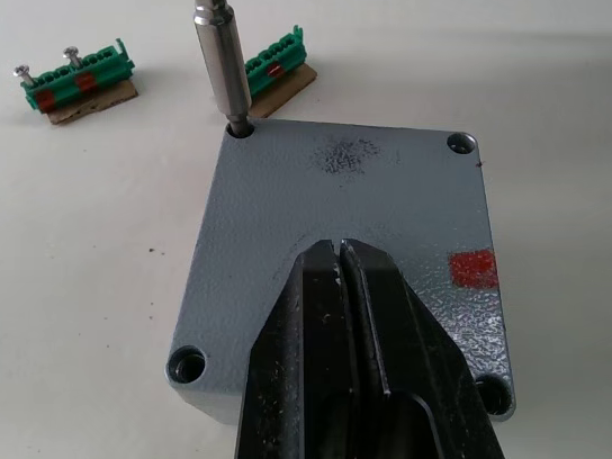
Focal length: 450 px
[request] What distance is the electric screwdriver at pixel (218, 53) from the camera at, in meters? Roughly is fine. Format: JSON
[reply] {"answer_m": 0.10}
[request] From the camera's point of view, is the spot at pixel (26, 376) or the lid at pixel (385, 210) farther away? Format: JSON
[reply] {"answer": "spot at pixel (26, 376)"}
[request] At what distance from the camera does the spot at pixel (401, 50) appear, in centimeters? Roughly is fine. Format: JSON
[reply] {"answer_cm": 23}
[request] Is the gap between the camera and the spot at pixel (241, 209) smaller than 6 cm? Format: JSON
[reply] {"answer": false}
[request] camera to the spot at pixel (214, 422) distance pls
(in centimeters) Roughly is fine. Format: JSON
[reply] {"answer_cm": 14}
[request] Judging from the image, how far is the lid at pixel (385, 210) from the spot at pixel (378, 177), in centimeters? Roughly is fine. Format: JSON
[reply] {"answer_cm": 1}
